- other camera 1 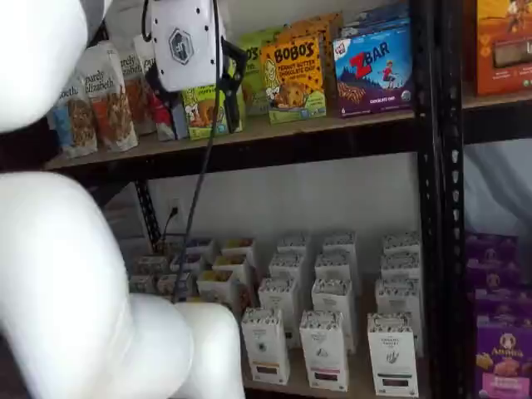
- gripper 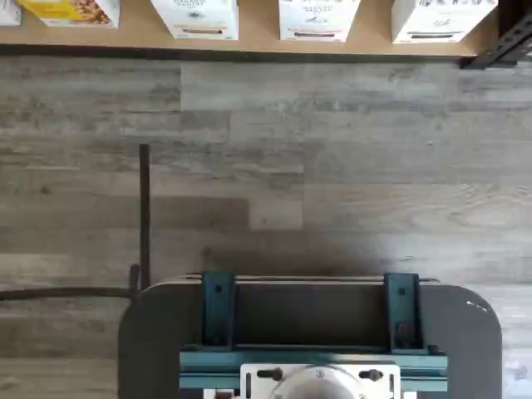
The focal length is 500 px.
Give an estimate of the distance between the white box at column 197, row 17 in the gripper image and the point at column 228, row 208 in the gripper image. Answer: around 354 millimeters
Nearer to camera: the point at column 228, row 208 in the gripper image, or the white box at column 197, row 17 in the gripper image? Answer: the white box at column 197, row 17 in the gripper image
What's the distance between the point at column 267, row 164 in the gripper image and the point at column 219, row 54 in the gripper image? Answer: around 228 millimeters
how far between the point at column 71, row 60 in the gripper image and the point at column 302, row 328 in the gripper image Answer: around 726 millimeters
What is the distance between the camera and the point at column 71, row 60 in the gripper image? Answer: around 1004 millimeters
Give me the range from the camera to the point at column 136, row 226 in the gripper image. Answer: around 995 millimeters
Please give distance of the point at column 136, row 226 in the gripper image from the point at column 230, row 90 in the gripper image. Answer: around 328 millimeters
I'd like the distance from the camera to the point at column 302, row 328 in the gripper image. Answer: around 632 millimeters
